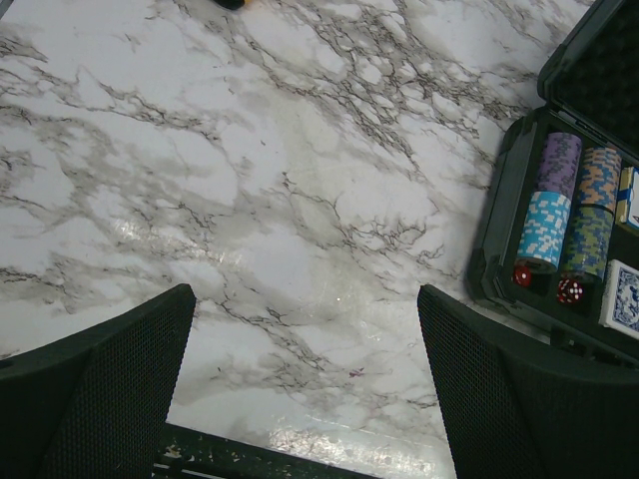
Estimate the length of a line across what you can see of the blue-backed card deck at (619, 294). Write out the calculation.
Physical span ≈ 6.6 cm
Edges: (619, 261), (619, 330)
Apparent span = 330 - 261 = 69 px
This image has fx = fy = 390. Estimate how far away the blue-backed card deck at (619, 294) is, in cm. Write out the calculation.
Distance from the camera = focal length · physical span / apparent span = 390 · 6.6 / 69 = 37.3 cm
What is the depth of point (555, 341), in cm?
35.9
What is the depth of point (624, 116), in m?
0.413
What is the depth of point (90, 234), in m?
0.294
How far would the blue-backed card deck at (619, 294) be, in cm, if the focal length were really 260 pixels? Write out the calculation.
Distance from the camera = focal length · physical span / apparent span = 260 · 6.6 / 69 = 24.9 cm
